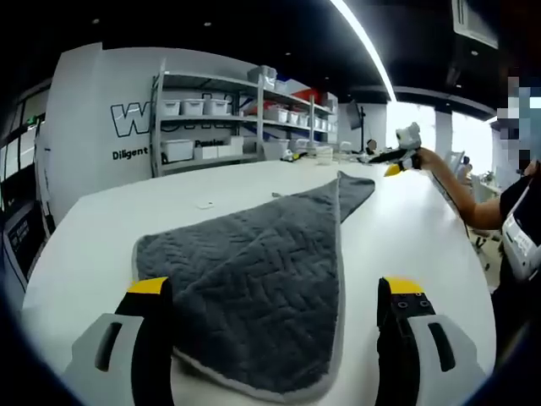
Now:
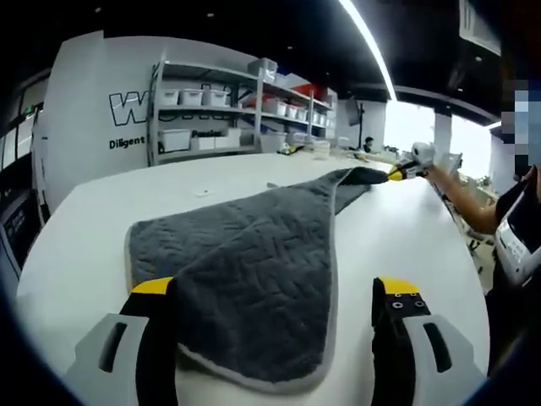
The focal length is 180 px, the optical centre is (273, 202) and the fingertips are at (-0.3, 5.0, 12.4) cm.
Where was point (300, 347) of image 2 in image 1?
[306, 358]
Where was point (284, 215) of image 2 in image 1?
[289, 226]
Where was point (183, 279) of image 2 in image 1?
[190, 295]
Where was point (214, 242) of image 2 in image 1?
[220, 256]
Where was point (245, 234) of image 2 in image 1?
[251, 249]
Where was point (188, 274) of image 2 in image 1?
[195, 290]
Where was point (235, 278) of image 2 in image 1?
[242, 293]
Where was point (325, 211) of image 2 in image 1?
[329, 219]
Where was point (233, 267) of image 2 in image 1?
[240, 282]
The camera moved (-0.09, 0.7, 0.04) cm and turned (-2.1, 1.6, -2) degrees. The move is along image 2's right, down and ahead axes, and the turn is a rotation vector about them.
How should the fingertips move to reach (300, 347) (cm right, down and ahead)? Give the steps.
Same point in image 1: (306, 358)
Lens distortion: too large to triangulate
Estimated depth ≈ 9.6 cm
Right of the camera ≈ 1.9 cm
Down from the camera ≈ 10.2 cm
From the fingertips = (right, down, depth) - fingertips = (1.9, 10.2, 9.6) - (-0.3, 5.0, 12.4) = (2.2, 5.2, -2.8) cm
Between the fingers? no
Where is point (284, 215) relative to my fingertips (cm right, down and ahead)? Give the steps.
Same point in image 1: (289, 226)
Lens distortion: small
With the camera's turn undone = (289, 226) rotated by (2.1, -1.6, 2) degrees = (283, 220)
Shift in y = 220 - 215 = 5 px, too small to triangulate
Estimated depth ≈ 27.5 cm
Right of the camera = (x - centre x) × depth / focal length = (284 - 273) × 27.5 / 180 = 1.7 cm
Down from the camera = (y - centre y) × depth / focal length = (215 - 202) × 27.5 / 180 = 2.0 cm
From the fingertips = (right, down, depth) - fingertips = (1.7, 2.0, 27.5) - (-0.3, 5.0, 12.4) = (2.0, -3.0, 15.1) cm
Between the fingers? no
